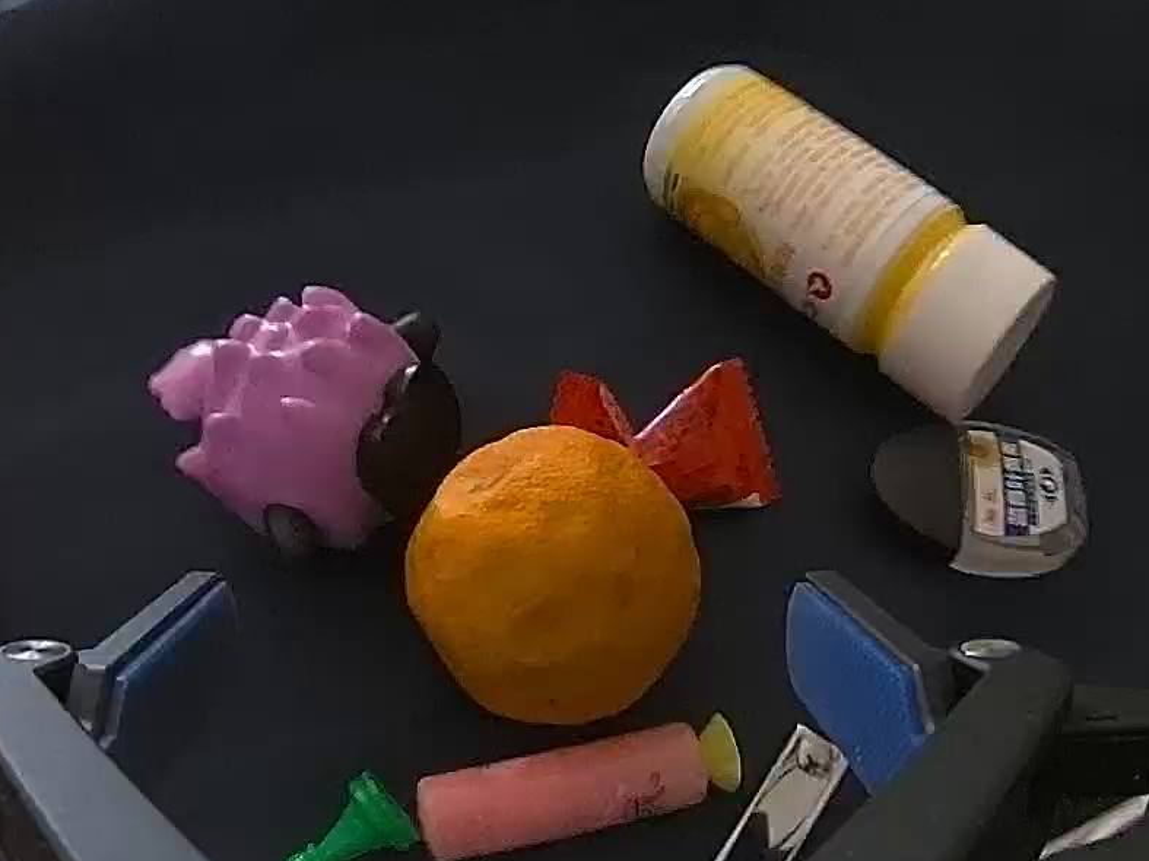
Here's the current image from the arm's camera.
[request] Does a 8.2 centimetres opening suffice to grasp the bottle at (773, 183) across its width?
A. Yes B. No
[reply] A. Yes
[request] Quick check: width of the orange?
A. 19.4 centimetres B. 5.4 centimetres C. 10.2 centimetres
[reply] B. 5.4 centimetres
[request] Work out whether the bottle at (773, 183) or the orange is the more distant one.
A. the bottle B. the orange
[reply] A. the bottle
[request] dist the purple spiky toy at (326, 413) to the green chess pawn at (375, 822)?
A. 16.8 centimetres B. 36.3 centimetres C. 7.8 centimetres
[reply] C. 7.8 centimetres
